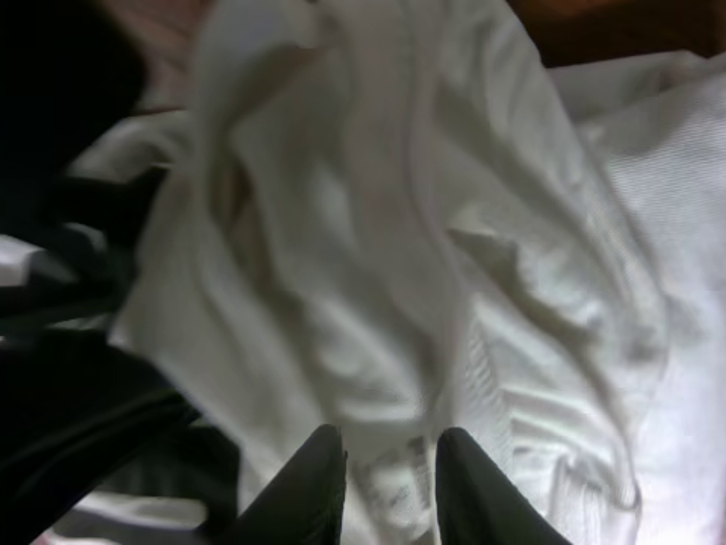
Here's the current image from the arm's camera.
Q: Say the depth of pixel (x=699, y=200).
1) 11.5 cm
2) 3.0 cm
3) 1.5 cm
4) 5.9 cm
A: 1
Q: Estimate the camera's range to pixel (x=645, y=71).
1) 5.3 cm
2) 11.4 cm
A: 2
Q: Camera-to-pixel (x=717, y=358) range?
1) 12.9 cm
2) 19.7 cm
A: 1
Q: Less than 21 cm between the lens and pixel (x=96, y=262)?
1) No
2) Yes
A: 2
Q: which is nearer, pixel (x=214, y=112) or pixel (x=478, y=465)
1) pixel (x=478, y=465)
2) pixel (x=214, y=112)
A: 1
Q: In this picture, how far from the camera is pixel (x=710, y=238)?
1) 5.8 cm
2) 11.8 cm
A: 2
